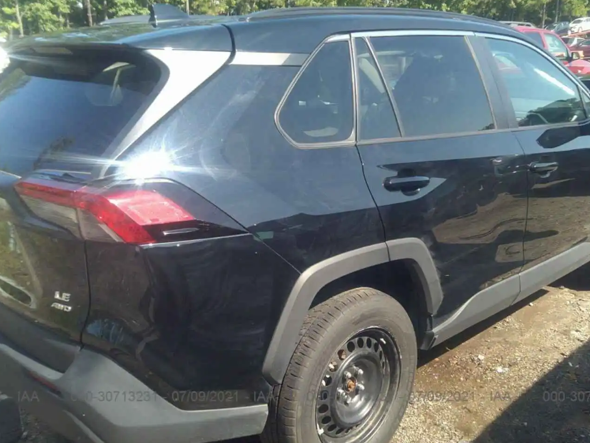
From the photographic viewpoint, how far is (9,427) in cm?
319

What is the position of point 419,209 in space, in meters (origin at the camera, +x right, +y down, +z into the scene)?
(0.55, -0.05, 2.79)

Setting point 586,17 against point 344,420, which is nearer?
point 344,420

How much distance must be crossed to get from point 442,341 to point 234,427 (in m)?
1.26

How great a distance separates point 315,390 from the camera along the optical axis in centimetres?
249

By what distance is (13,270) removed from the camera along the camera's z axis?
7.73 ft

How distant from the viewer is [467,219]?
3040 millimetres

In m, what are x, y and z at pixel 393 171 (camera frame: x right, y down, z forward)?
(0.43, -0.21, 2.72)

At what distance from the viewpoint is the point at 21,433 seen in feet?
10.3

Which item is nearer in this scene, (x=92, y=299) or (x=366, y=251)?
(x=92, y=299)

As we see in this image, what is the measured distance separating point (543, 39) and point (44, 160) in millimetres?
15118

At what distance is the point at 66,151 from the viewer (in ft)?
7.32

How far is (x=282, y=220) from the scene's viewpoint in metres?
2.29

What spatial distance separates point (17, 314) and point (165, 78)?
106 cm

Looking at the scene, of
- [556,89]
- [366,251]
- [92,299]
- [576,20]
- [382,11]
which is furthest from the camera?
[576,20]

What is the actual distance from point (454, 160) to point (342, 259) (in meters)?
0.87

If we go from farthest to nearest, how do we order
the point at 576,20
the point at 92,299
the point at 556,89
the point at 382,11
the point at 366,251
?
1. the point at 576,20
2. the point at 556,89
3. the point at 382,11
4. the point at 366,251
5. the point at 92,299

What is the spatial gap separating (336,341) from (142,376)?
0.79 m

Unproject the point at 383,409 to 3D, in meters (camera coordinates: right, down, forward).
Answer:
(0.41, 0.87, 2.94)

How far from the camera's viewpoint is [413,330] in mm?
2984

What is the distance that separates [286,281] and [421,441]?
1335mm

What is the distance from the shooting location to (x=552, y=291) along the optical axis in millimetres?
4793

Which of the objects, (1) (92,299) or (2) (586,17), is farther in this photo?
(2) (586,17)
